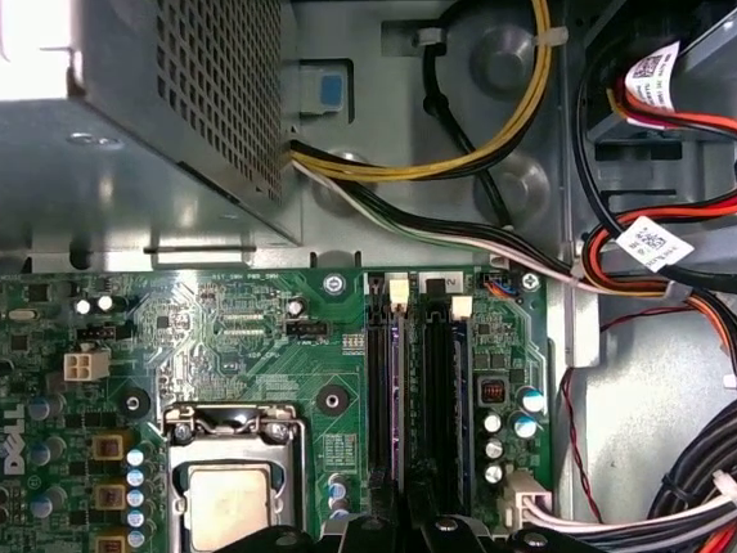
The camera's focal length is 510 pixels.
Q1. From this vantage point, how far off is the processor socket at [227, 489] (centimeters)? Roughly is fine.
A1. 18 centimeters

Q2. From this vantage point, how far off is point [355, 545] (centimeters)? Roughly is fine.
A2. 10 centimeters

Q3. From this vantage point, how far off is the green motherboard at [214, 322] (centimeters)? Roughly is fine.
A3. 19 centimeters

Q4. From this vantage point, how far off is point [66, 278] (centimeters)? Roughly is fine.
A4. 19 centimeters

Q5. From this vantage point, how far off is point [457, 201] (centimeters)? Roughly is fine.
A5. 20 centimeters

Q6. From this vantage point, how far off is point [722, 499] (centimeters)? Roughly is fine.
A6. 13 centimeters

